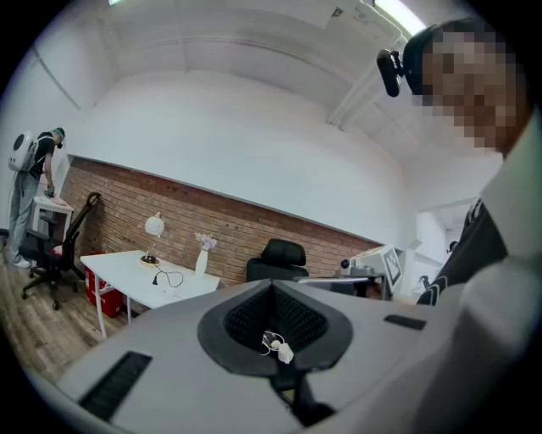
1. Estimate the camera's range to point (x=309, y=260).
122.1 cm
2. Is point (x=290, y=256) out past 70 cm from the camera? Reply YES or NO.
YES
3. Between point (x=200, y=266) and point (x=276, y=163), which is further from where the shot was taken?
point (x=276, y=163)
4. Is point (x=373, y=127) more than 300 cm from where the picture was taken? Reply YES or NO.
NO
5. What's the distance to point (x=348, y=115) from the camera position?
127.9 cm
